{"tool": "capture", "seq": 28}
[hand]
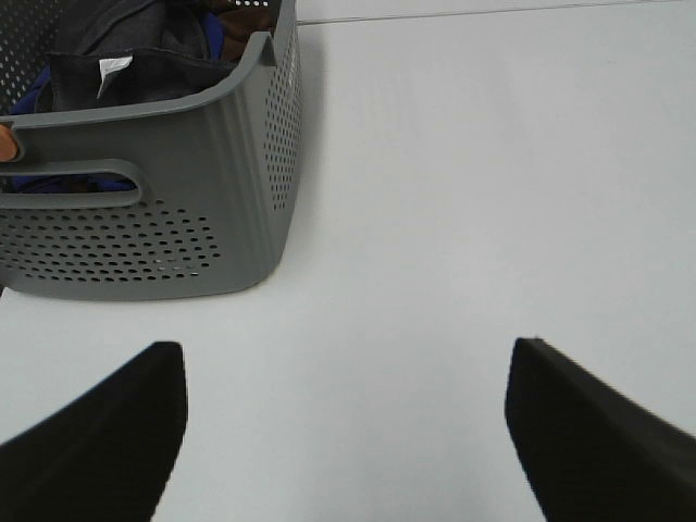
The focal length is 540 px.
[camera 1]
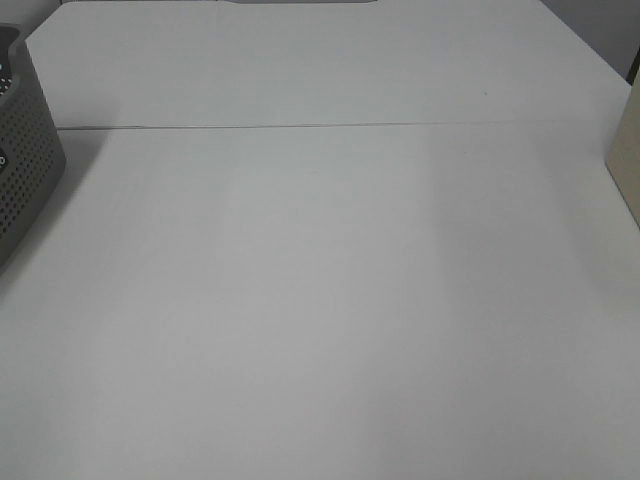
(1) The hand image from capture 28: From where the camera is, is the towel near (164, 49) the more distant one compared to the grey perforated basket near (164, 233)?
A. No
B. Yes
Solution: B. Yes
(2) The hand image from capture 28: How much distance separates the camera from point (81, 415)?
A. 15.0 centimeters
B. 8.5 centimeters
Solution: B. 8.5 centimeters
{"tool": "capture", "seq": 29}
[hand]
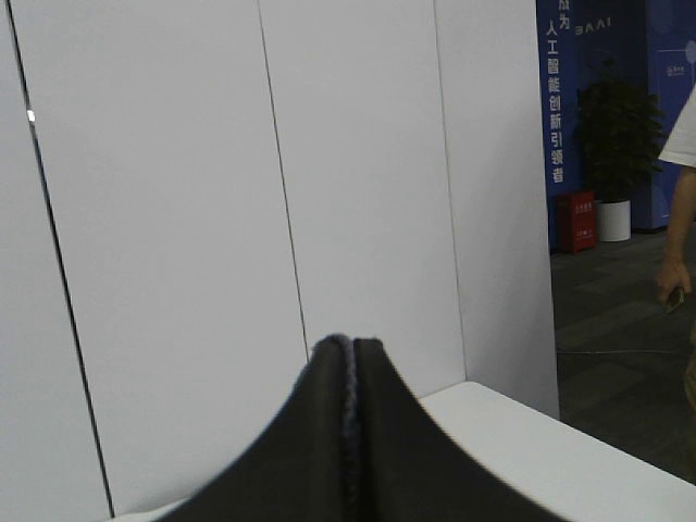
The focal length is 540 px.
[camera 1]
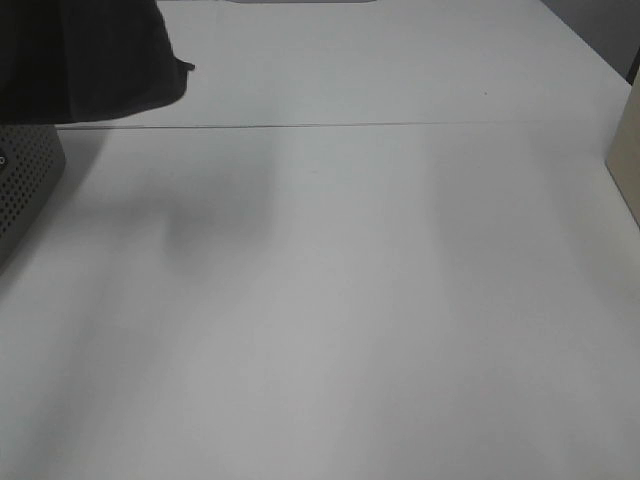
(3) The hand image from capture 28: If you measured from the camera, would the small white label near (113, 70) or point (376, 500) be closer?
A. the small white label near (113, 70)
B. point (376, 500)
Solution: B. point (376, 500)
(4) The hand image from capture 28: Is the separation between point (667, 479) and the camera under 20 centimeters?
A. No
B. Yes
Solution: B. Yes
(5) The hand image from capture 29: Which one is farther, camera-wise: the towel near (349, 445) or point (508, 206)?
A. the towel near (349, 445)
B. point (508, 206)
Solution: B. point (508, 206)
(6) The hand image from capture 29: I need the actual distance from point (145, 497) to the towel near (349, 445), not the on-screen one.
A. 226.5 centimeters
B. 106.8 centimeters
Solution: B. 106.8 centimeters
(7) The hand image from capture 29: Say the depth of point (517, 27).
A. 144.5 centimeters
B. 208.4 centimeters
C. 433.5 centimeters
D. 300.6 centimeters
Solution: A. 144.5 centimeters
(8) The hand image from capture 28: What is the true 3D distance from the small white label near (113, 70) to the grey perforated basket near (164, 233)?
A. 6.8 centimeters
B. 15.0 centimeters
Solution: B. 15.0 centimeters
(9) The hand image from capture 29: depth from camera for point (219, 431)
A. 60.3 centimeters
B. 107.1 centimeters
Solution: B. 107.1 centimeters
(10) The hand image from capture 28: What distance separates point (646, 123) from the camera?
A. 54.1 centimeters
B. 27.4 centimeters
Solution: A. 54.1 centimeters
